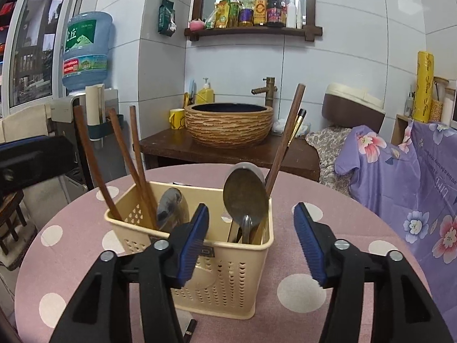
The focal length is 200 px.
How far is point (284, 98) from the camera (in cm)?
101.4
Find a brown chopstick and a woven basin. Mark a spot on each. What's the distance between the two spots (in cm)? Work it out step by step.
Brown chopstick: pixel (98, 176), depth ≈ 12.3 cm
Woven basin: pixel (218, 125), depth ≈ 68.0 cm
Difference across the image ≈ 13.0 cm
Depth difference = 68.0 − 12.3 = 55.7 cm
Total distance = √(difference across the image² + depth difference²) = √(13.0² + 55.7²) = 57.2 cm
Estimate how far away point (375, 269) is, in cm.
6.0
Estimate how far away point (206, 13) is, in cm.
93.7
